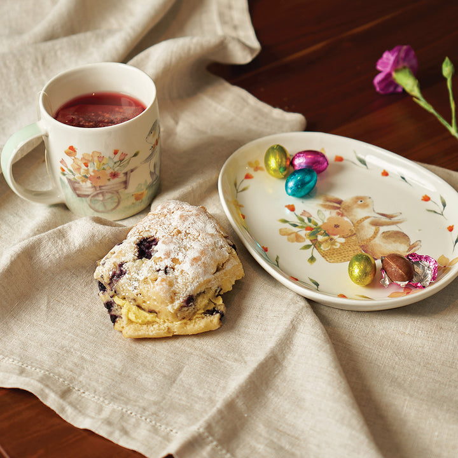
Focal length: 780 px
Between the teal foil egg @ (x=301, y=182) and the blueberry scone, the one lying at greater depth is the teal foil egg.
The camera depth at the foil-wrapped chocolate egg @ (x=310, y=160) is 59.4 cm.
Straight-line distance, the foil-wrapped chocolate egg @ (x=310, y=160) to the yellow foil egg @ (x=277, y=161): 2.6 cm.
The yellow foil egg @ (x=277, y=161) is at a depth of 59.4 cm.
The depth of pixel (x=260, y=176) is 60.8 cm.
The purple foil wrapper appears at a camera distance of 51.8 cm.
The camera depth at the tea bag string is 55.7 cm.
